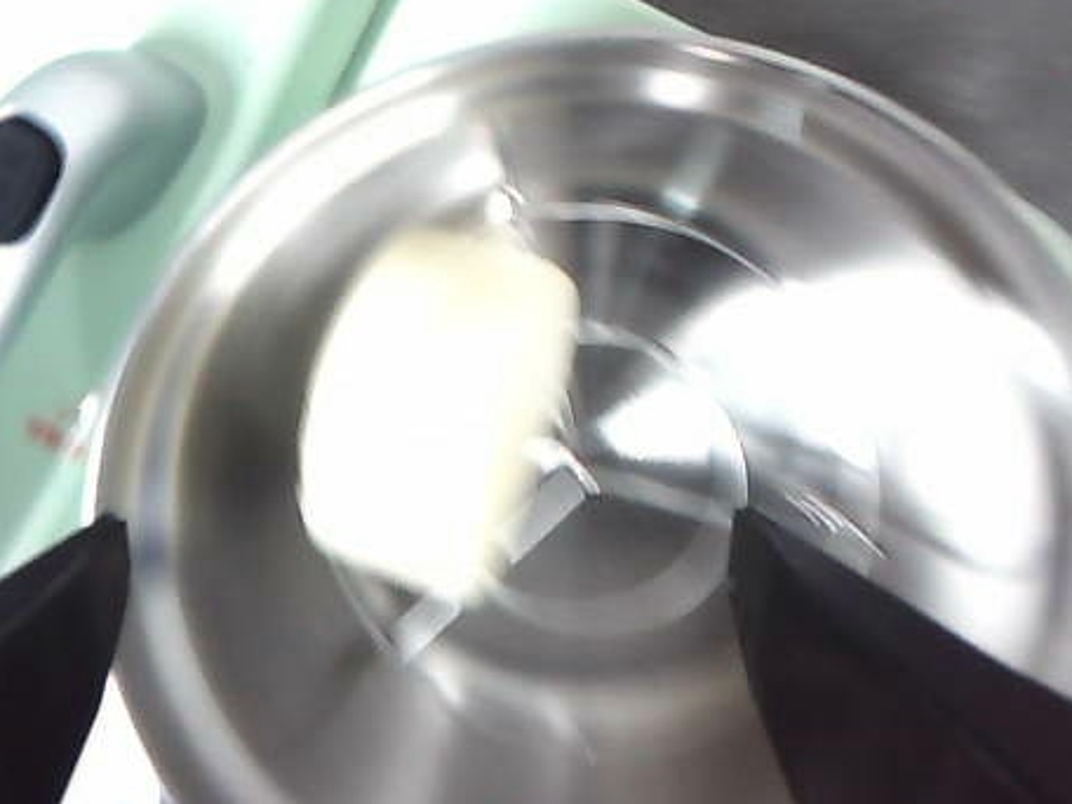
From the camera's viewpoint, the closer of the smooth plain bun at (433, 403) and the steamer at (598, 464) is the smooth plain bun.
Measured across, the smooth plain bun at (433, 403) comes to 4.4 cm.
The real-world length of the smooth plain bun at (433, 403) comes to approximately 6.6 cm.
